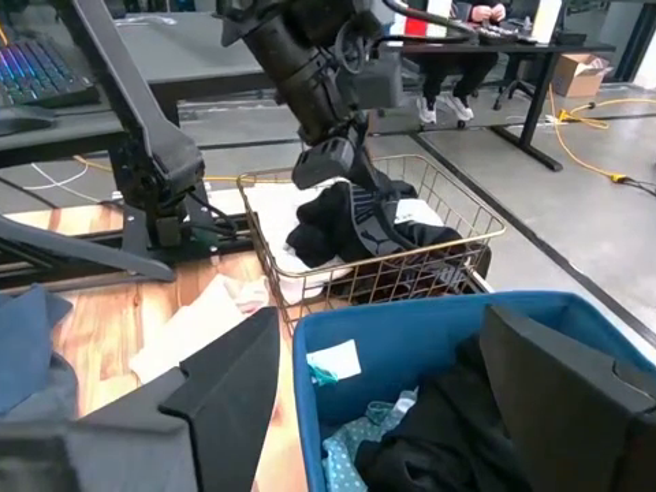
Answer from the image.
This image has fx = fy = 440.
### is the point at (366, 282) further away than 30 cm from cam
yep

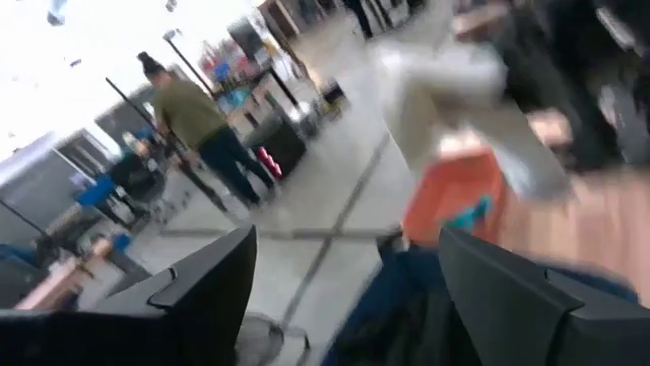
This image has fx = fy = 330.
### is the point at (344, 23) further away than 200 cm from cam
yep

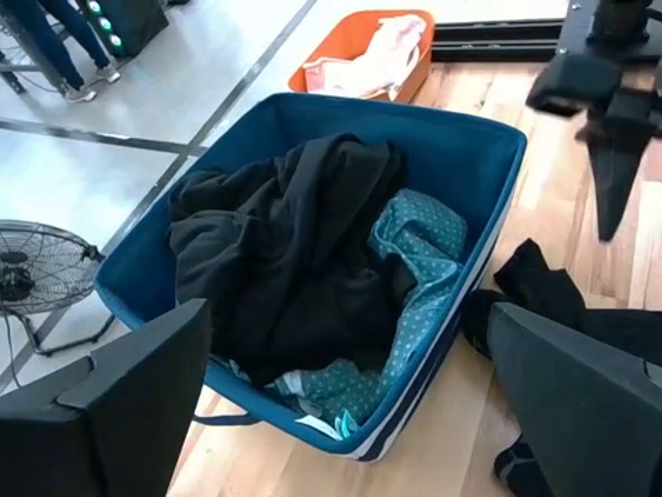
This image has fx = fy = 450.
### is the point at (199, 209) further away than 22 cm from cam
yep

